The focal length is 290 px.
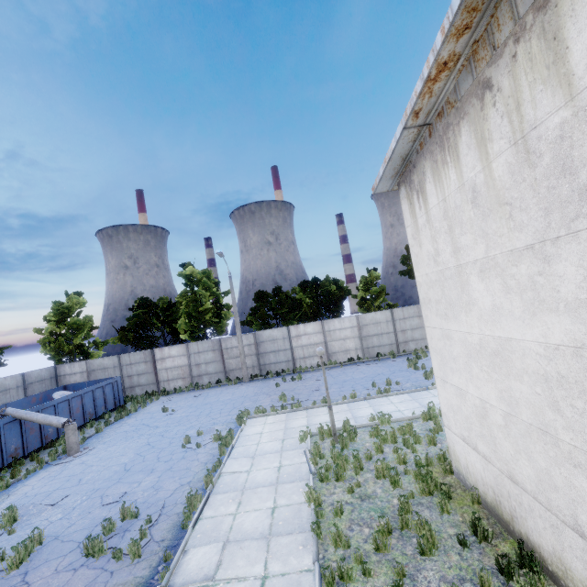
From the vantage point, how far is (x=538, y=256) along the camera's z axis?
391 cm

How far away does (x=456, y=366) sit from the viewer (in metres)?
6.63

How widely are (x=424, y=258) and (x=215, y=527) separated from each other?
8449 millimetres

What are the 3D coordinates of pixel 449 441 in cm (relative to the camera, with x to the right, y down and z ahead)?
(407, 386, 764)

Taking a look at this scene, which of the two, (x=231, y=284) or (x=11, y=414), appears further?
(x=231, y=284)

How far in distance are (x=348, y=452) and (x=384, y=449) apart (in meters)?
1.17

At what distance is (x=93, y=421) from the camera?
18.4 metres

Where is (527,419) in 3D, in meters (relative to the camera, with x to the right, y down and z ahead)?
(3.70, 1.99, 4.63)

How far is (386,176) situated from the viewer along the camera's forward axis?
7.74 metres

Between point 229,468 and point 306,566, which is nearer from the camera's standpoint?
point 306,566

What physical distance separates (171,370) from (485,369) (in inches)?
954

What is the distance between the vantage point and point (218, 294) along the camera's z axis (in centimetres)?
2608

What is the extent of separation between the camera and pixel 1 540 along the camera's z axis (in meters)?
8.11

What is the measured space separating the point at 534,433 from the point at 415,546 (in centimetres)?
334

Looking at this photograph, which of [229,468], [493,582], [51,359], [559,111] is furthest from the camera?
[51,359]

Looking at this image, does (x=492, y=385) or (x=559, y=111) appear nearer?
(x=559, y=111)

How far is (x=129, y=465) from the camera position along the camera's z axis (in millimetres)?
11648

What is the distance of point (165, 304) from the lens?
3212 centimetres

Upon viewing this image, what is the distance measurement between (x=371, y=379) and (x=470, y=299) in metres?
13.6

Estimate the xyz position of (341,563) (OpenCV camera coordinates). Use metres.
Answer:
(0.93, 5.22, 5.67)

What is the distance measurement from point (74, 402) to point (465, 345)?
2100 centimetres

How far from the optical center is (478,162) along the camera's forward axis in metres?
4.77

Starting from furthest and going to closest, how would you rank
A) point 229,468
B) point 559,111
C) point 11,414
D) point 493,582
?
1. point 11,414
2. point 229,468
3. point 493,582
4. point 559,111
